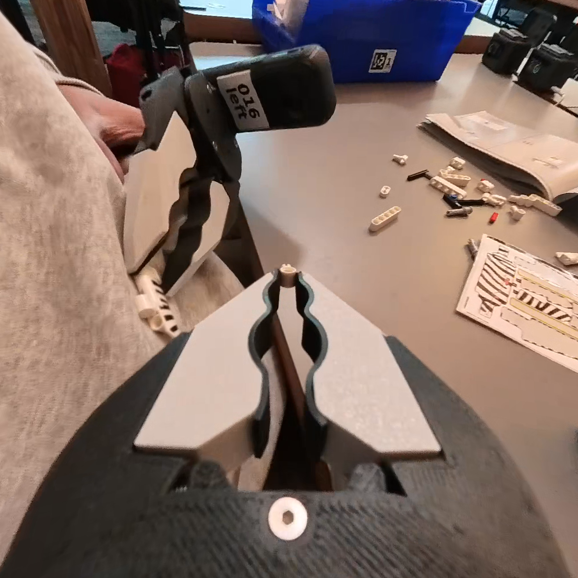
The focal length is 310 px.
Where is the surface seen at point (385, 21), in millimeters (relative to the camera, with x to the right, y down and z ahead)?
(135, -372, 456)

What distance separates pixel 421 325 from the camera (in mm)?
216

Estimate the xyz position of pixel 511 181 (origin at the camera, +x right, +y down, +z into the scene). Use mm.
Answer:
(251, -119, 358)

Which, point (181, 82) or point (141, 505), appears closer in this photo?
point (141, 505)

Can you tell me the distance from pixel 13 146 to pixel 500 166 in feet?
1.420

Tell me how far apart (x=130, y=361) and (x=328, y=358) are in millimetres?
84

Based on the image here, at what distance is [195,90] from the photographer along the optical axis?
20.5 centimetres

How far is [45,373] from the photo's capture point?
10.9 centimetres

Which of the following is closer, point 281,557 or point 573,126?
point 281,557

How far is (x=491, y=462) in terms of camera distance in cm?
6.0

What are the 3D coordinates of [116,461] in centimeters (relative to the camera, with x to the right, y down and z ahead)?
(-3.4, 3.4, 6.0)

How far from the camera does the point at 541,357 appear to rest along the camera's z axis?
20.9cm

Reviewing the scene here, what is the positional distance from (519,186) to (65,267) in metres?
0.423

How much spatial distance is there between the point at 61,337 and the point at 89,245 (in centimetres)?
3.9

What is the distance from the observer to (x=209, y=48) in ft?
1.786

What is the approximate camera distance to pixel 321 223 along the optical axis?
27.6 centimetres

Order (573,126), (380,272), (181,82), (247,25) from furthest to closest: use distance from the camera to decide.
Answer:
(247,25)
(573,126)
(380,272)
(181,82)

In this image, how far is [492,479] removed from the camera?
0.057m

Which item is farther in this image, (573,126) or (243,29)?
(243,29)

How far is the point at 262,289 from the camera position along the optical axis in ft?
0.383

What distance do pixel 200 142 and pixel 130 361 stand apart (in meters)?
0.155

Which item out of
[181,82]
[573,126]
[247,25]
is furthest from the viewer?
[247,25]

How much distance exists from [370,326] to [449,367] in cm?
13.1
